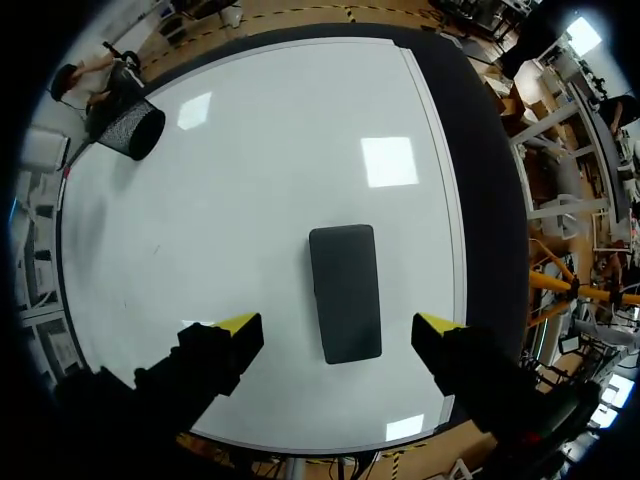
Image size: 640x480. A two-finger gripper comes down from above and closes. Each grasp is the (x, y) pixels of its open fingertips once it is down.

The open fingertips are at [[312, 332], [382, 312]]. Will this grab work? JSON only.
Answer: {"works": true}

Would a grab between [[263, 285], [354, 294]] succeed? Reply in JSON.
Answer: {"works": false, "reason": "finger_hits_object"}

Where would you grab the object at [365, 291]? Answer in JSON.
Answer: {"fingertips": [[304, 294], [384, 286]]}

